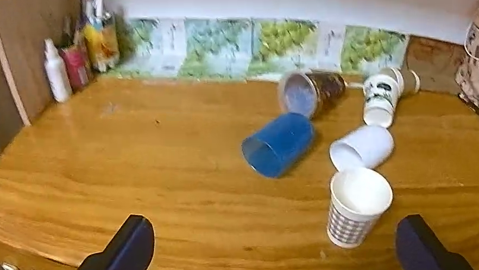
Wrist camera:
If I drag the plain white cup located at x=365, y=148 straight toward the blue cup located at x=281, y=143, which way does it move in the image, right or left? left
Mirror this picture across its vertical midline: is the plain white cup located at x=365, y=148 now right or left of centre? left
